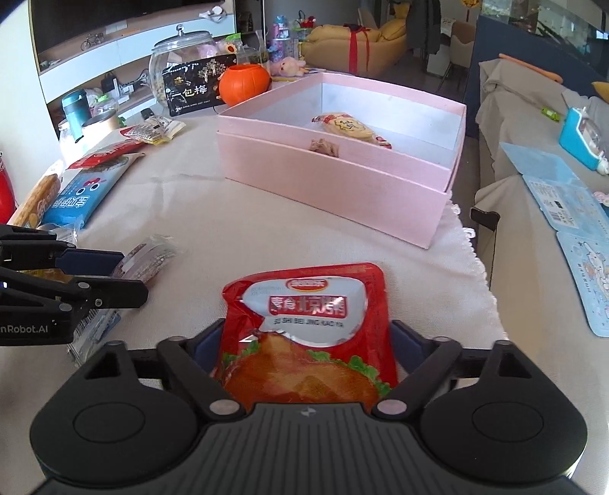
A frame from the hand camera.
Query: Depth of the open pink box @ (335, 190) from the viewer? Answer in centimeters. Leave out the unit.
Result: 20.5
Query: From where the camera stands, is the yellow snack pack @ (346, 126) or the point at (276, 326) closer?
Result: point at (276, 326)
Query: I want to know how far the point at (323, 381) is from the camera. Answer in centimeters. Leave out the unit.
Result: 10.4
Query: Does the camera see the point at (187, 291) at a greater distance than the point at (301, 162)?
Result: No.
Query: Report the point-to-point distance between the open pink box @ (335, 190) and the yellow snack pack @ (346, 126). Answer in centimeters. Leave out the unit.
Result: 13.2
Query: Distance of the point at (308, 190) from the lens? Answer in centimeters. Leave out the unit.
Result: 22.0
